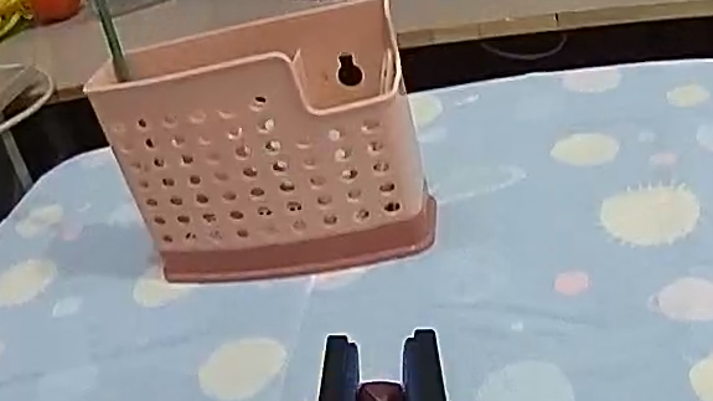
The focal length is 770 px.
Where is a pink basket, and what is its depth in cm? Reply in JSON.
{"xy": [263, 147], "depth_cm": 44.0}
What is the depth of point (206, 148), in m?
0.44
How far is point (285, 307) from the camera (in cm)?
45.5
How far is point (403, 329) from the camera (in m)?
0.42
